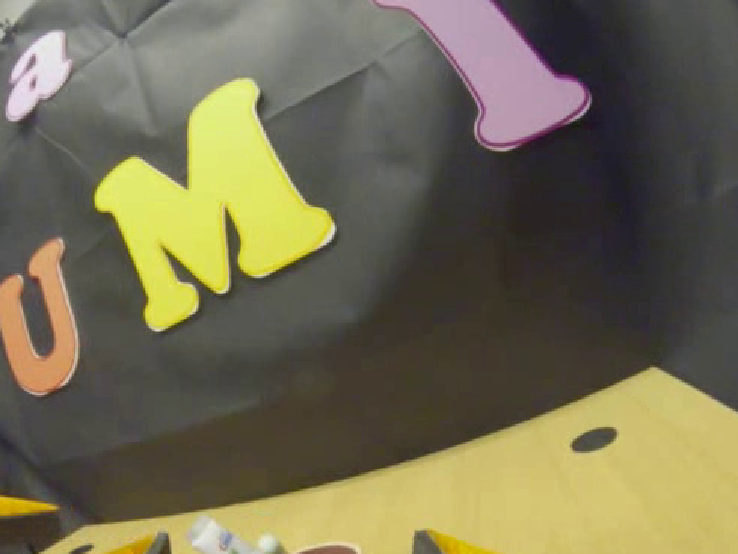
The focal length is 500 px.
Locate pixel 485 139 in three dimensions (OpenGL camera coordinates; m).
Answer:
(0.147, 0.195, -0.588)

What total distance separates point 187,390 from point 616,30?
85.2cm

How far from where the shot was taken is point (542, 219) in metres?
0.59

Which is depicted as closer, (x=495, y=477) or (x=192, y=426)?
(x=495, y=477)

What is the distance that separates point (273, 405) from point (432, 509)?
0.29 meters

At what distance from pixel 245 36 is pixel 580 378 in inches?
28.35

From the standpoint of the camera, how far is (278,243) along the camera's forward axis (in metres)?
0.66

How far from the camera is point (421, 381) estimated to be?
0.64 m

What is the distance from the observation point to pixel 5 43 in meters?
0.85

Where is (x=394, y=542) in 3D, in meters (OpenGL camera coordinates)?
(0.037, -0.299, -0.438)

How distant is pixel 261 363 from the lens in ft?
2.19

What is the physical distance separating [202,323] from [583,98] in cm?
63.2

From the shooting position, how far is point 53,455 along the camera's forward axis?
771 millimetres

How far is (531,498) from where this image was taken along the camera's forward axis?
16.75 inches

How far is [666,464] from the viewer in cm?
37.2

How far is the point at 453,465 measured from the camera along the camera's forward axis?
0.58 meters

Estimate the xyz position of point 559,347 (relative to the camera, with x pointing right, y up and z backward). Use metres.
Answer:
(0.248, -0.093, -0.605)

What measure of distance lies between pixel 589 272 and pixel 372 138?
33.0 cm

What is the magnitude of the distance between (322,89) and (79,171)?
0.47m

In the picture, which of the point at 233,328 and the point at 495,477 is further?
the point at 233,328
